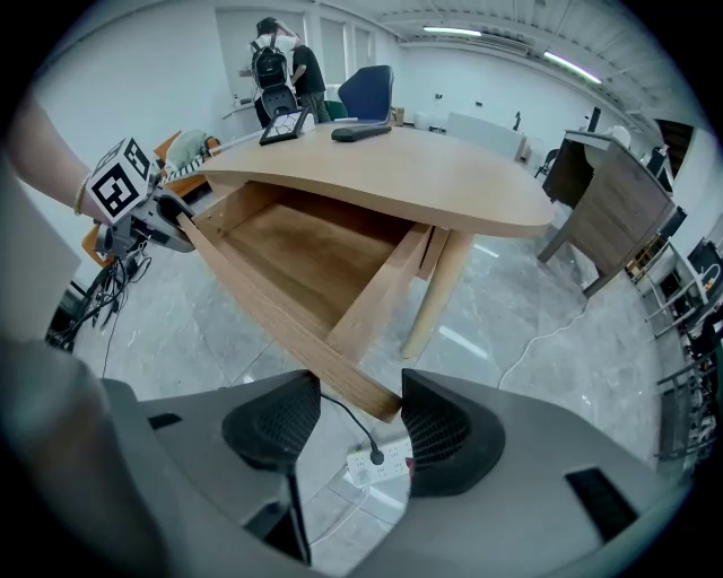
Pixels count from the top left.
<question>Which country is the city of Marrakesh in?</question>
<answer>Marrakesh is in Morocco.</answer>
<question>Check whether the distance from the camera to the spot at (293, 155) is below 11 centimeters.</question>
<answer>no</answer>
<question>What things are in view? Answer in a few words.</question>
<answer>Desk, open drawer, grippers, people, chair, power strip</answer>
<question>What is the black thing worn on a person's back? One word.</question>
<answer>Backpack</answer>
<question>Check whether the distance from the camera to the spot at (245, 147) exceeds 20 centimeters.</question>
<answer>yes</answer>
<question>Okay, the spot at (355, 194) versus the table leg at (435, 287): which one's closer to the camera?</question>
<answer>the spot at (355, 194)</answer>
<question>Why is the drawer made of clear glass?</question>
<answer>The drawer isn't clear glass; it looks like light brown wood.</answer>
<question>When you look at this photo, can you tell me which of the two, the spot at (243, 241) or the spot at (304, 151), is positioned farther away from the camera that took it?</question>
<answer>the spot at (304, 151)</answer>
